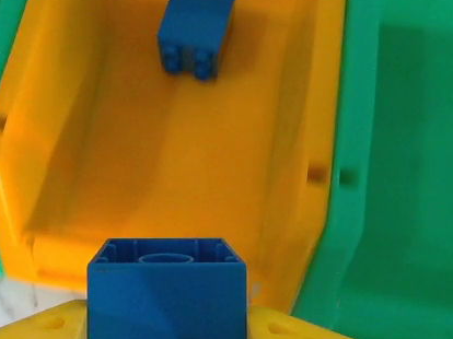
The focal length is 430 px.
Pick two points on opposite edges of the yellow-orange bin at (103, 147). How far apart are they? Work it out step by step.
Real size ≈ 12.0 cm
Opposite edges: (3, 75), (335, 104)
Size in the image = √((335 − 3)² + (104 − 75)²) = 333 px
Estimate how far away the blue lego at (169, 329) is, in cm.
8.2
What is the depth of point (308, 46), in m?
0.166
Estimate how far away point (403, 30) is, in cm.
23.2
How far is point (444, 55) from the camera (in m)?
0.226
